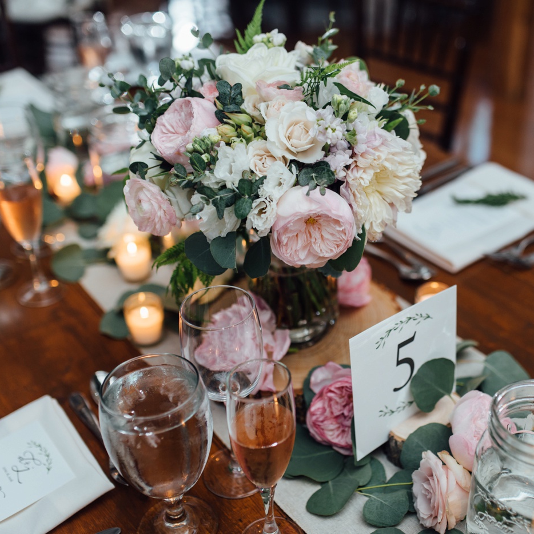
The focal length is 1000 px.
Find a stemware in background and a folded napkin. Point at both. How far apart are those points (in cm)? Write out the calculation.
Stemware in background: at (215, 359), depth: about 88.3 cm
Folded napkin: at (474, 222), depth: about 125.3 cm
Offset across the image: about 30.6 cm
Depth offset = 125.3 - 88.3 = 37.0 cm
Straight-line distance = sqrt(offset across the image^2 + depth offset^2) = sqrt(30.6^2 + 37.0^2) = 48.0 cm
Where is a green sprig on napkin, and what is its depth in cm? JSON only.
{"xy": [492, 199], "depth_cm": 128.2}
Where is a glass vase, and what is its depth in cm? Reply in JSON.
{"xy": [299, 300], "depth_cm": 100.6}
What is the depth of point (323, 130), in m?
0.861
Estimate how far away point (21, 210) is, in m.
1.099
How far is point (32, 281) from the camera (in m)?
1.181
